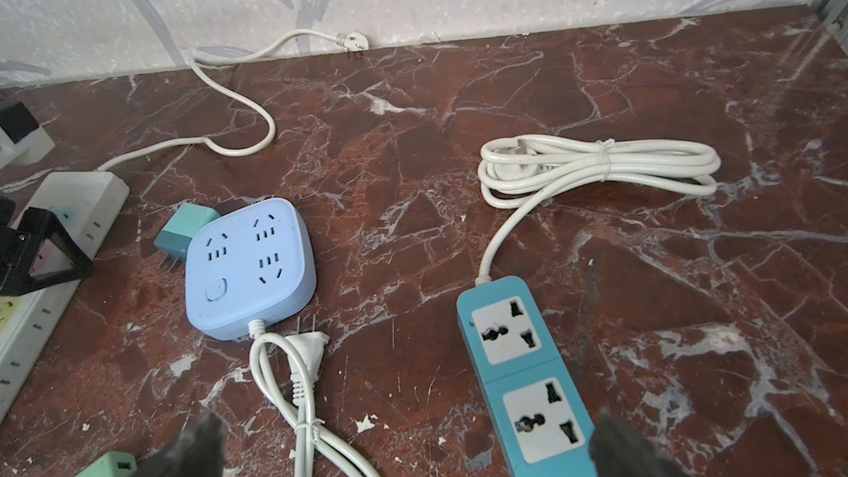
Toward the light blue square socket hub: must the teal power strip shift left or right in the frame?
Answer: left
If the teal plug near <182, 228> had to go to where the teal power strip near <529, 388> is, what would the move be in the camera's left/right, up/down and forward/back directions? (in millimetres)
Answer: right: 271, down: 84 and back: 120
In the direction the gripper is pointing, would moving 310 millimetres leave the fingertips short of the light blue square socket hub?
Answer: no
